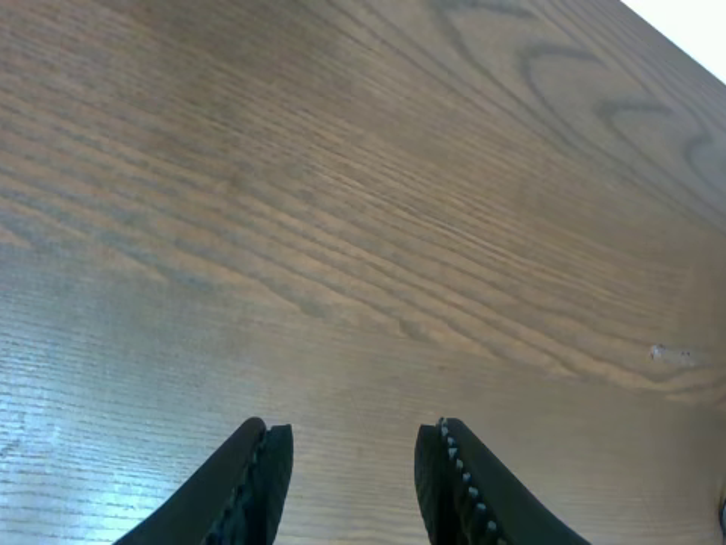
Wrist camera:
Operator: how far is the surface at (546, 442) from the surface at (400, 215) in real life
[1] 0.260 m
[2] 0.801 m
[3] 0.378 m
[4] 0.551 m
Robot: 1
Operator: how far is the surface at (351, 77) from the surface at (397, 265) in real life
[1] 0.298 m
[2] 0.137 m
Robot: 2
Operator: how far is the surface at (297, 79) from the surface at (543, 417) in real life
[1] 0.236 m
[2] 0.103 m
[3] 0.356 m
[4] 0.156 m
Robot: 3
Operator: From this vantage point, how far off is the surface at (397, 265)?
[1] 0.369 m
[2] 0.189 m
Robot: 1
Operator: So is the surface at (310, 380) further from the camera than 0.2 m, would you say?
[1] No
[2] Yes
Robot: 2
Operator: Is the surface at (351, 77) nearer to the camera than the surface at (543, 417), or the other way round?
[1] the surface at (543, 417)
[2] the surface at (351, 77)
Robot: 2
